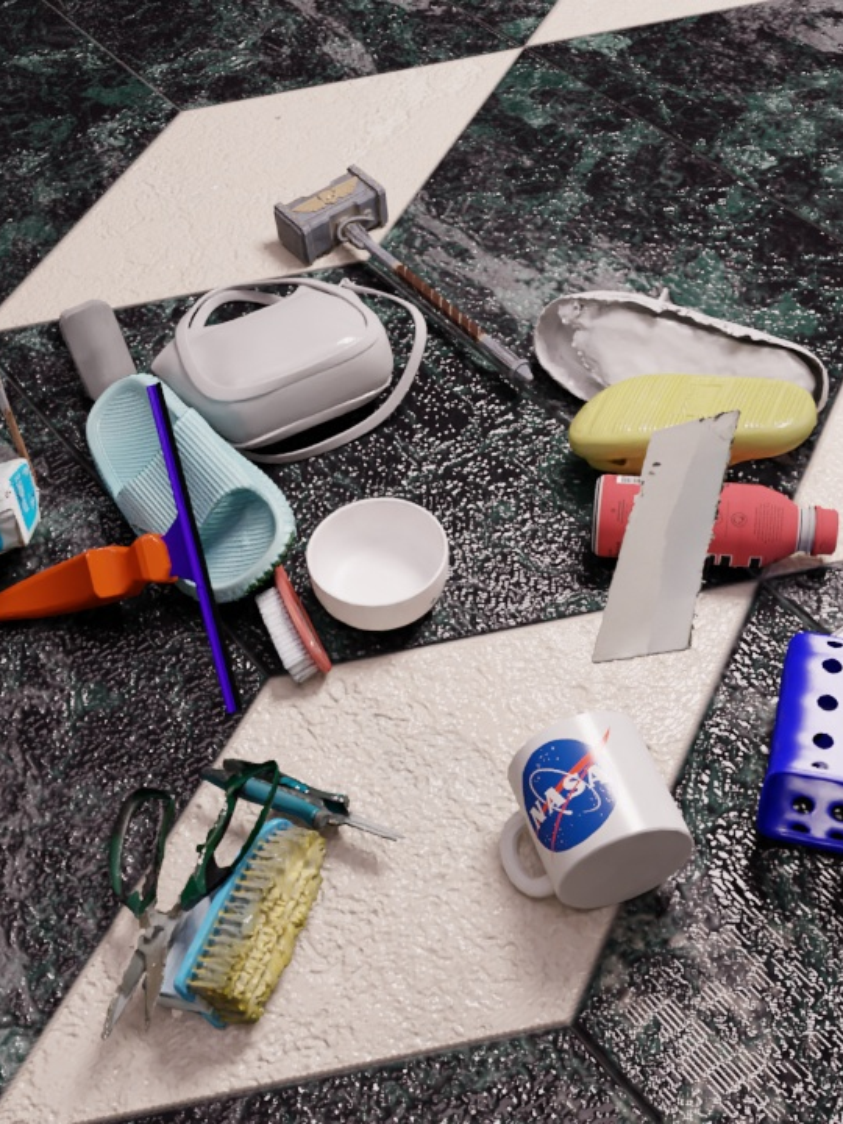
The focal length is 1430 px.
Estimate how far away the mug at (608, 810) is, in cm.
91.9
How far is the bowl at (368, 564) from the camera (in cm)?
107.6
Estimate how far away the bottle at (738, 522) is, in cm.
106.7
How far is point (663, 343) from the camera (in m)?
1.135
